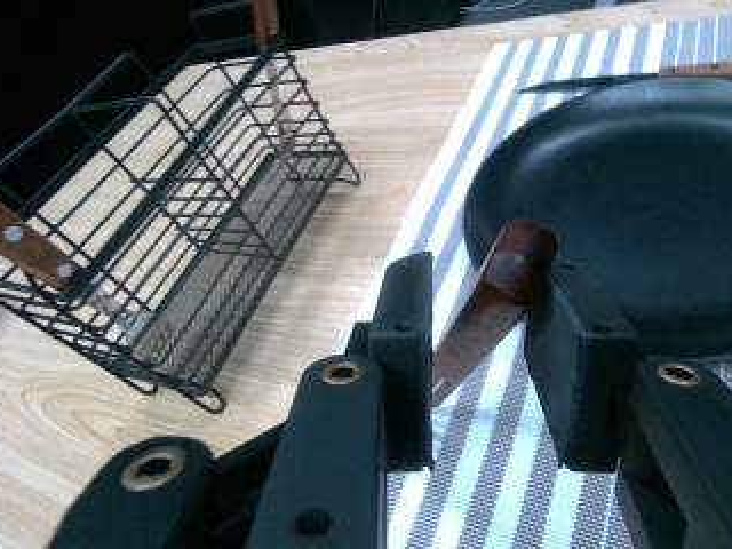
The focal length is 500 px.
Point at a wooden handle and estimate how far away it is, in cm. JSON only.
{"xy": [511, 277], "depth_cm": 9.2}
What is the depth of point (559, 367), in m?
0.085
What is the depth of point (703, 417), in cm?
6.1
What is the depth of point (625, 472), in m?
0.073
